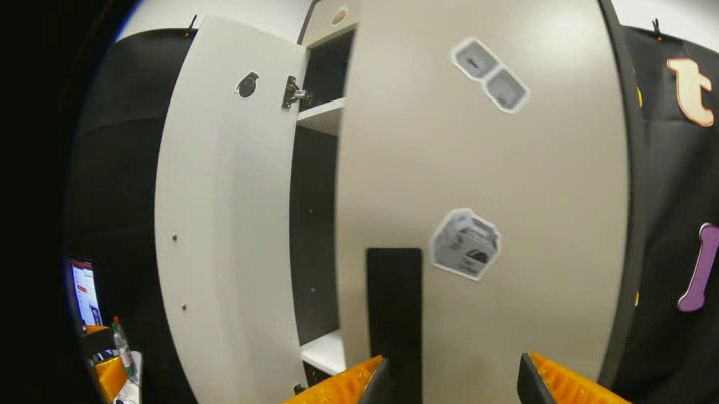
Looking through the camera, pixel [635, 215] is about 0.18 meters away.
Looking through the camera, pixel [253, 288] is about 0.45 meters away.
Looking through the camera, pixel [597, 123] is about 0.19 meters away.
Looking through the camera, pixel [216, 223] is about 0.40 meters away.
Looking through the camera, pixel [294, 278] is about 0.52 meters away.
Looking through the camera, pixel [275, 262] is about 0.49 meters away.
